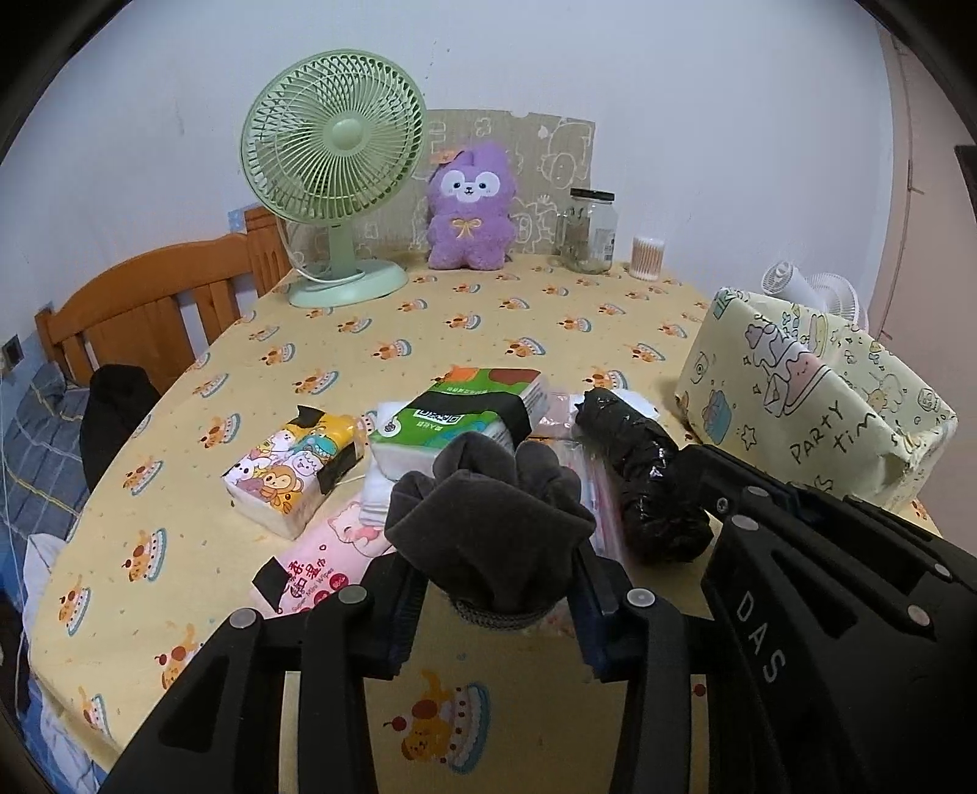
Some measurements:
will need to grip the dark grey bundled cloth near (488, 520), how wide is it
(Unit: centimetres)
4.7 cm

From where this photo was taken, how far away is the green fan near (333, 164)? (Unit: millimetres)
293 mm

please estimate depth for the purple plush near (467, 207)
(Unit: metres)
0.498 m

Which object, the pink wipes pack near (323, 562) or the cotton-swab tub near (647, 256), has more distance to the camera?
The cotton-swab tub

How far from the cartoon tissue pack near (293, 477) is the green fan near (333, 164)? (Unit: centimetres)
32.9 cm

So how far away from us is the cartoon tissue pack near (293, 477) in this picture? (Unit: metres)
0.167 m

